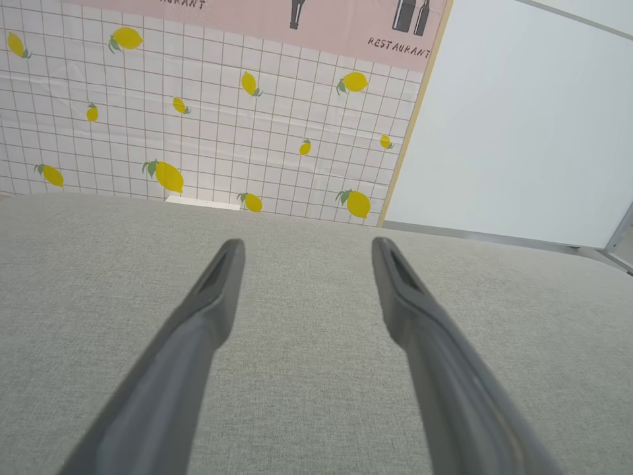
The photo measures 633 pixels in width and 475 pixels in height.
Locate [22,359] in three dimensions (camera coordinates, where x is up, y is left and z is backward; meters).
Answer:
(-0.086, 0.205, -0.207)

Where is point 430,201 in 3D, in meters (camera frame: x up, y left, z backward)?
(0.141, -0.434, -1.251)

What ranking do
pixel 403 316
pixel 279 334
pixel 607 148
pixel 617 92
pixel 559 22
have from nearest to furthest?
pixel 403 316, pixel 279 334, pixel 559 22, pixel 617 92, pixel 607 148

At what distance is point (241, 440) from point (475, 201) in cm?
129.1

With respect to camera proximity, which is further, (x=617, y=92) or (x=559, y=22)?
(x=617, y=92)

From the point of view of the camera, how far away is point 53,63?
72.4 cm

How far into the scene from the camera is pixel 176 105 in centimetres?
81.6

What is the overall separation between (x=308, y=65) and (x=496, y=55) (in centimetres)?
63.7

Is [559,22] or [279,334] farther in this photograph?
[559,22]

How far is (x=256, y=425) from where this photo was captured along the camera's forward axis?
0.691 feet

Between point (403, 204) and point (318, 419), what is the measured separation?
109.9cm

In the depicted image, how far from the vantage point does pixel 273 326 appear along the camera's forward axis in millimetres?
281

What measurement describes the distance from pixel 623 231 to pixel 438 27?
1.24 m

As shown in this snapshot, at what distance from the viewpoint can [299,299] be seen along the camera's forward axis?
0.32 metres

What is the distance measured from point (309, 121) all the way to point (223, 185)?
0.31 meters

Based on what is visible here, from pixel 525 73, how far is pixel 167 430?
1.36 meters

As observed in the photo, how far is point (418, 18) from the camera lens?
2.609ft

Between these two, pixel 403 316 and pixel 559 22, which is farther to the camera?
pixel 559 22

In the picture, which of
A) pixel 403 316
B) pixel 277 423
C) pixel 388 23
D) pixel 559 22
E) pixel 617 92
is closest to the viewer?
pixel 403 316

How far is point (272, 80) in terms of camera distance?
0.82 m

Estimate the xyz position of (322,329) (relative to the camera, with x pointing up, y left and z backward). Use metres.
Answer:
(-0.081, -0.004, -0.290)

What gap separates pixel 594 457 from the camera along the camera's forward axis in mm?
247

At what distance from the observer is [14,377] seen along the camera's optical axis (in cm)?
19.6
